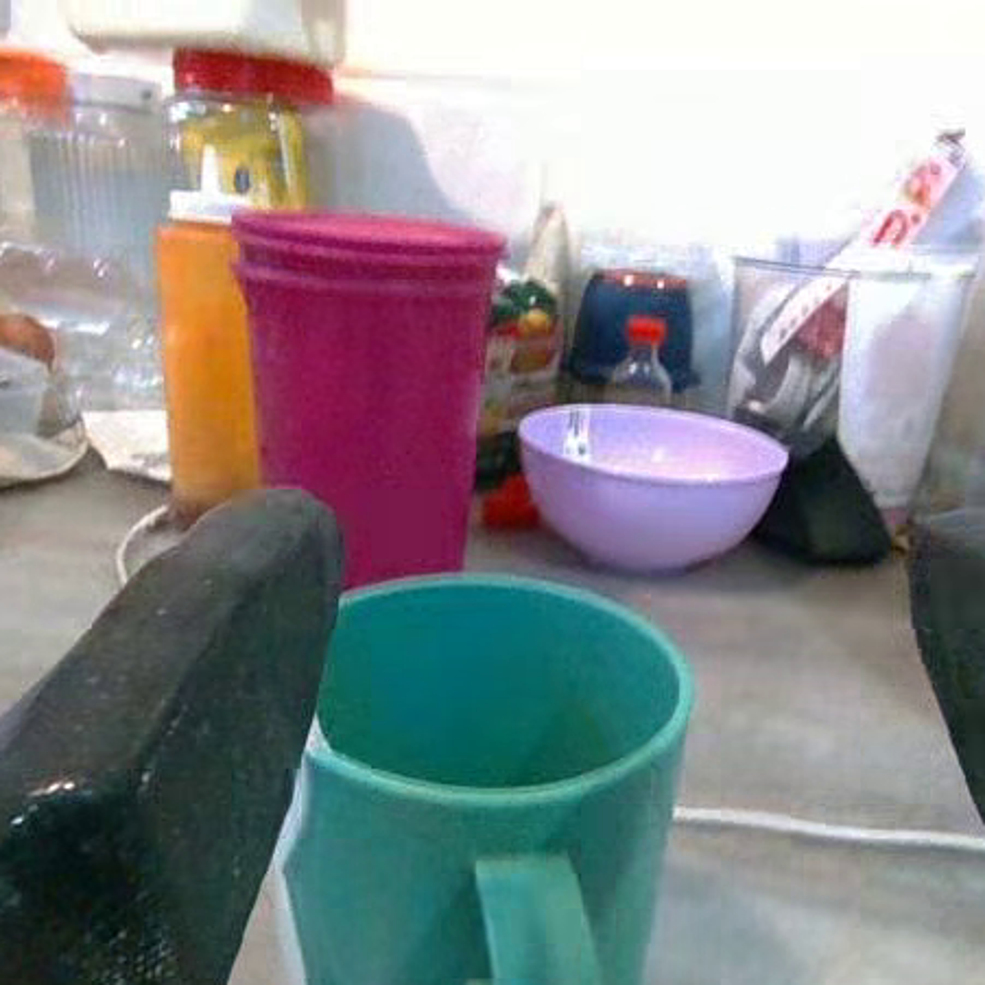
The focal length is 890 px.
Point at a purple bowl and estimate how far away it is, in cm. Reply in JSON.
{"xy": [675, 485], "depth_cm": 37.5}
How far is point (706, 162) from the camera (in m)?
0.531
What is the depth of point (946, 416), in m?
0.473
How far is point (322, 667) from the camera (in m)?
0.092
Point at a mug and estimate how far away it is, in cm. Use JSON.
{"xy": [477, 831], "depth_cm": 13.2}
